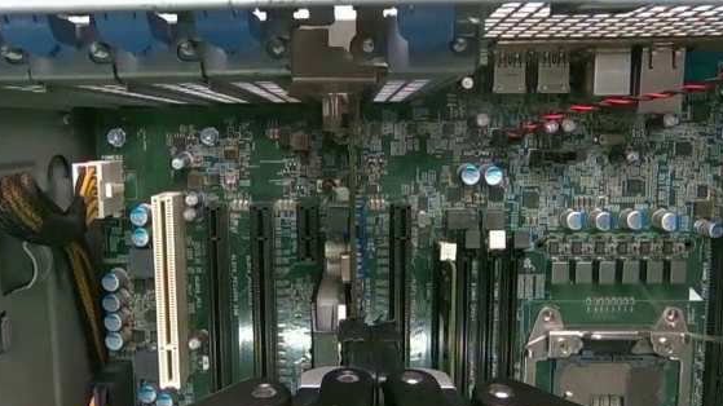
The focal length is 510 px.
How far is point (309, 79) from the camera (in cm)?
11.7
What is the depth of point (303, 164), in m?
0.23
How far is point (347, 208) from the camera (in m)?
0.22
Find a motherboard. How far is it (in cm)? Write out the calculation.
Location: (542, 259)
Edge pixels: (104, 256), (711, 266)
Apparent size = √((711 − 104)² + (266 − 256)²) = 607 px
True size ≈ 27.4 cm
Distance = focal length × true size ÷ apparent size = 510 × 27.4 ÷ 607 = 23.0 cm
